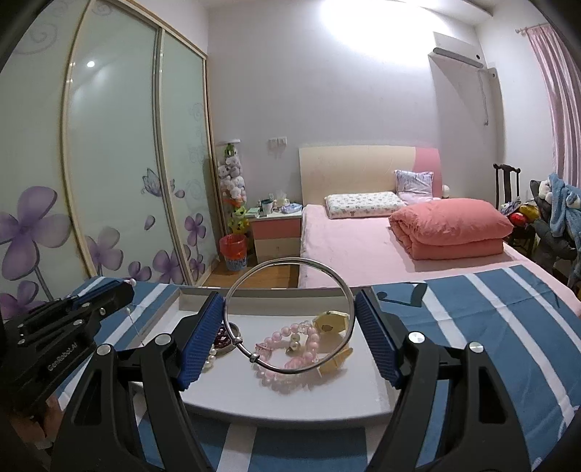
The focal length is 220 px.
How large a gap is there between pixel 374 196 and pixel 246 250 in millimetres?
1271

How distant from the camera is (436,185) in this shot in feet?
6.226

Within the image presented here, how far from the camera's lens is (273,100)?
1.924 metres

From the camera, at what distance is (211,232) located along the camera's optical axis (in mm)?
2126

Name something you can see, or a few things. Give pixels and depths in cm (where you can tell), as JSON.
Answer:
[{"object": "large silver bangle", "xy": [291, 263]}, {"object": "striped cloth", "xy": [490, 319]}, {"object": "yellow watch", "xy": [330, 321], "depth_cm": 26.5}, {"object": "red bin", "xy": [234, 250], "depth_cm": 196.1}, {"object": "pink bed", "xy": [363, 247], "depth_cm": 124.4}, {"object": "nightstand", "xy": [278, 232], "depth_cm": 199.0}]

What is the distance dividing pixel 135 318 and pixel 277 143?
2.049m

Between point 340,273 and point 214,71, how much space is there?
7.734 ft

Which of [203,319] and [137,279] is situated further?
[137,279]

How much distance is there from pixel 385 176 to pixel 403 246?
105.5 cm

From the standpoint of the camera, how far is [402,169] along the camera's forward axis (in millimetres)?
1943

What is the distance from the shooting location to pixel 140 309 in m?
0.343

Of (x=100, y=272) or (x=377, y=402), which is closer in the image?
(x=377, y=402)

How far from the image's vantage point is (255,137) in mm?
2062

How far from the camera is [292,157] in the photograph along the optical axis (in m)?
2.099

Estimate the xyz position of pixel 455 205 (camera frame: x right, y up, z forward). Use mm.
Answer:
(941, 171, 1014)

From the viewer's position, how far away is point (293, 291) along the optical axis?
0.336m

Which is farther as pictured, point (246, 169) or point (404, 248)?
point (246, 169)

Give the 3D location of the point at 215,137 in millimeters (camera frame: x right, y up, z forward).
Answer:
(-771, 1017, 2082)
